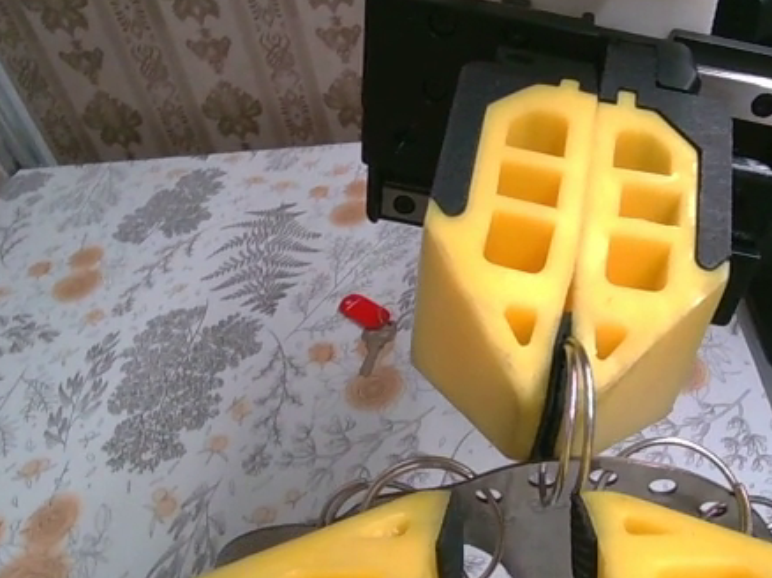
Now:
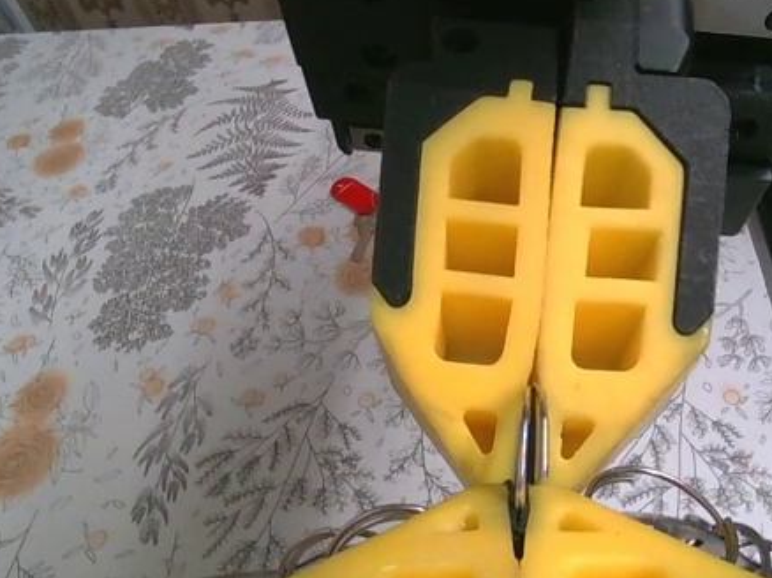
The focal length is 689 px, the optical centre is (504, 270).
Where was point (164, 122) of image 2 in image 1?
[179, 246]
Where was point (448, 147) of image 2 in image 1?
moved
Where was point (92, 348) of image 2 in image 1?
[105, 469]
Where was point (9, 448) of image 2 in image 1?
[18, 576]
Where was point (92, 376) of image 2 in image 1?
[104, 498]
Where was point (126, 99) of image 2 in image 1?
[143, 226]
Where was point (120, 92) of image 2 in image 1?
[138, 219]
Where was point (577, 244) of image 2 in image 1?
moved
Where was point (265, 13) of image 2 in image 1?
[275, 141]
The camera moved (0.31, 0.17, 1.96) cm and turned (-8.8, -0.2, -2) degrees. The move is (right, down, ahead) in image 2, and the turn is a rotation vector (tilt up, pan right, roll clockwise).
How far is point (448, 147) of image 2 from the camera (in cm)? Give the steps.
In image 1: it moved, so can't triangulate
Depth by eye ≈ 10.5 cm
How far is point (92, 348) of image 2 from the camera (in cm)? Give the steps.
In image 1: (105, 469)
Lens distortion: small
Without the rotation = (105, 469) rotated by (8.8, 0.2, 2) degrees = (115, 345)
Parallax in x = 115 - 92 = 23 px
Pixels from centre = 115 - 504 = -389 px
Depth = (focal length × move right - pixels from centre × move ahead) / parallax = (689 × 0.31 - (-389) × 1.96) / 23 = (213.59 - (-762.44)) / 23 = 976.03 / 23 = 42.4 cm
